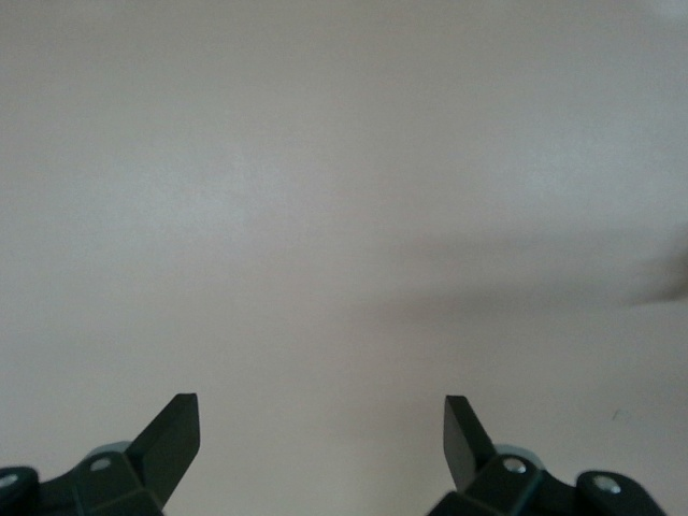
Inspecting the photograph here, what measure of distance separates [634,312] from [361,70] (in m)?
0.536

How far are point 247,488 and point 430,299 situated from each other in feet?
1.349

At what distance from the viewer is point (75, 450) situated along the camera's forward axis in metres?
0.638

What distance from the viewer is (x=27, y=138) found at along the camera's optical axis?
583 millimetres

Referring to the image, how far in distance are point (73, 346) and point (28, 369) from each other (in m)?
0.079

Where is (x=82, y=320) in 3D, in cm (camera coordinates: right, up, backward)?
(-39.4, -8.7, -61.5)

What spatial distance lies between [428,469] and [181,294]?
46.4cm

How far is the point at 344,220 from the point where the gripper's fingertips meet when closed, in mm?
453

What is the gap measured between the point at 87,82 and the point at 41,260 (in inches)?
10.41

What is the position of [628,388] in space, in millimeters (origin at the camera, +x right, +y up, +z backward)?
(431, -193, -633)

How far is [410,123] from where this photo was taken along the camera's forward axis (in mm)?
585

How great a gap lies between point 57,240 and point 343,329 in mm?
436

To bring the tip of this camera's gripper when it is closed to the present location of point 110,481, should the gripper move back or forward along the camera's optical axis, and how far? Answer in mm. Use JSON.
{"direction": "back", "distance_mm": 64}

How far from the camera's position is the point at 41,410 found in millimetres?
630

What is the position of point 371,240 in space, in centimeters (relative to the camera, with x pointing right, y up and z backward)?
(3.5, 3.2, -60.4)

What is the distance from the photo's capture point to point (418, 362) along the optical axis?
0.627 meters

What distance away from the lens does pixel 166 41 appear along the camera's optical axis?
570 mm

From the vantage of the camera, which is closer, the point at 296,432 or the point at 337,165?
the point at 337,165

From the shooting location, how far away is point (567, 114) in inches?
23.03

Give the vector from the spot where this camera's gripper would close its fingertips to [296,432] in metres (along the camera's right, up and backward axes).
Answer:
(-0.068, -0.199, -0.474)

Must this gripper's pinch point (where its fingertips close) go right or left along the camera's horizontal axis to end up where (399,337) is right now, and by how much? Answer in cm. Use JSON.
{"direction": "right", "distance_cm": 8.8}

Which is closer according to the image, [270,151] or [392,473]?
[270,151]

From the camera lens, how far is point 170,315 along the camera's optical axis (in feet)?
2.017

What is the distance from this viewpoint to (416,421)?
637 millimetres

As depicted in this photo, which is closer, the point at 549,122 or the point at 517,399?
the point at 549,122
